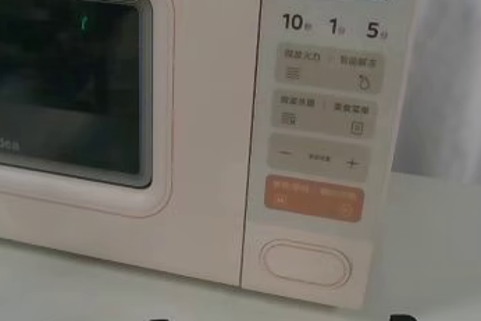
Could you tell me how long the wide cream pill-shaped button is in the real world, in millimetres? Answer: 58
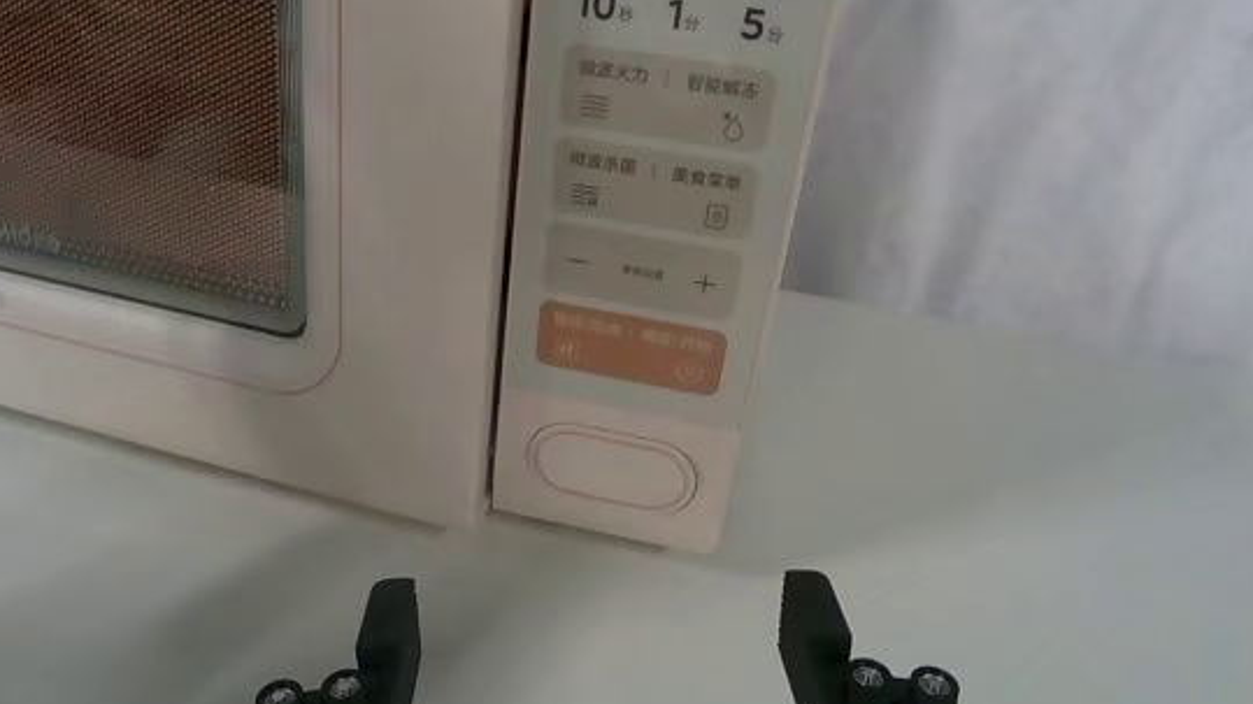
Could you tell me how long the button is in the real world, in millimetres? Answer: 58
